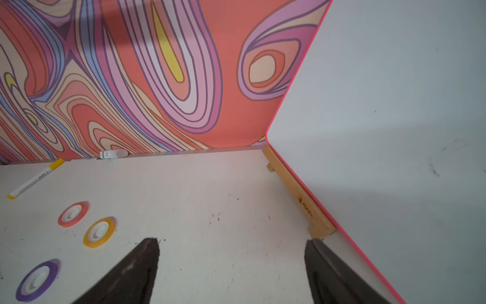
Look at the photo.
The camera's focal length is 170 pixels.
Please find the distance between the whiteboard near <394, 131> and the gripper's fingertips. (in meters)
=> 0.21 metres
